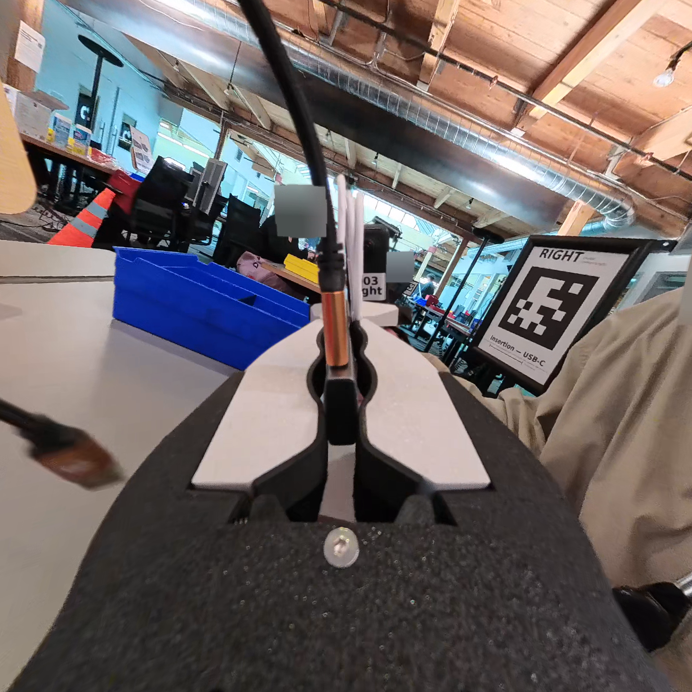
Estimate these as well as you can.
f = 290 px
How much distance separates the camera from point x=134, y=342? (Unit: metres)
Roughly 0.39 m
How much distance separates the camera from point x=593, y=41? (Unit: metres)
Roughly 2.29 m
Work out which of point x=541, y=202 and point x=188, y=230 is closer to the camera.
Point x=188, y=230
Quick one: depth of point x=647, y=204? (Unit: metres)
Roughly 3.39 m
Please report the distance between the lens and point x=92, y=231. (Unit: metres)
Roughly 1.67 m
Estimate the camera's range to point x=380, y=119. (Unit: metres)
Roughly 3.60 m
